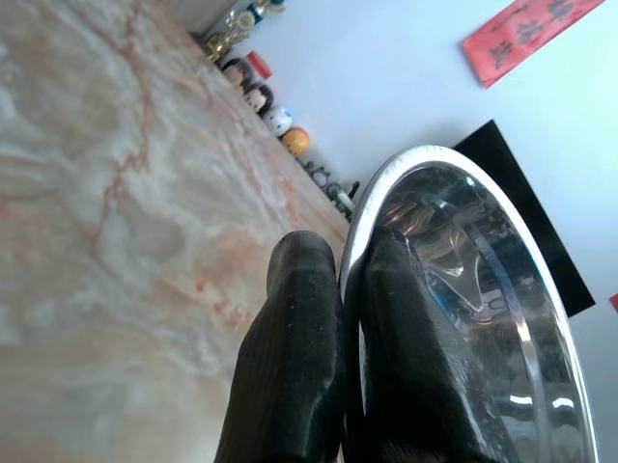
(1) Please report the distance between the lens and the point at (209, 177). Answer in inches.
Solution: The distance from the camera to the point at (209, 177) is 18.6 inches.
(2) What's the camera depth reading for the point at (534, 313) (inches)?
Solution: The point at (534, 313) appears at a camera distance of 7.0 inches.
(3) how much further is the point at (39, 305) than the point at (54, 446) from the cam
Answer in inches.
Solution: The difference in camera distance, the point at (39, 305) minus the point at (54, 446), is 1.3 inches.
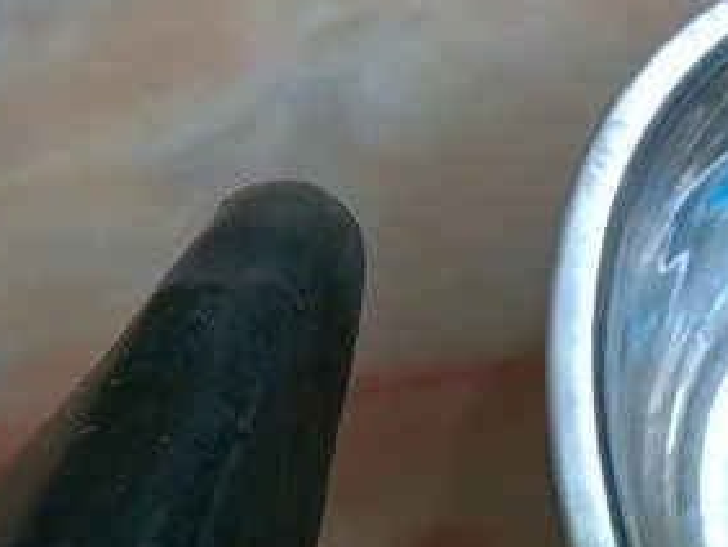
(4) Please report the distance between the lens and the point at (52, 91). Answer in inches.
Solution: The distance from the camera to the point at (52, 91) is 7.0 inches.
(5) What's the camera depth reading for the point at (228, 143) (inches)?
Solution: The point at (228, 143) appears at a camera distance of 6.9 inches.
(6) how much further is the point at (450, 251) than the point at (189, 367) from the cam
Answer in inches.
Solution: The difference in camera distance, the point at (450, 251) minus the point at (189, 367), is 3.7 inches.
